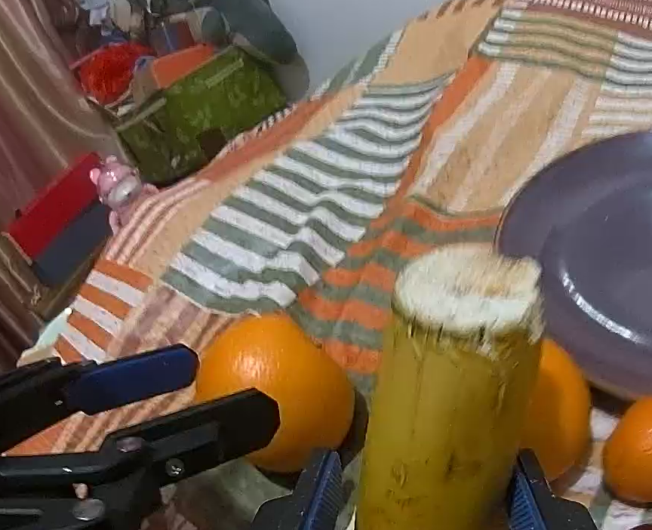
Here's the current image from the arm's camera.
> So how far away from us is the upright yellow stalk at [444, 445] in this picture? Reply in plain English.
The upright yellow stalk at [444, 445] sits about 8.3 centimetres away.
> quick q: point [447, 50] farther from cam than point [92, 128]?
no
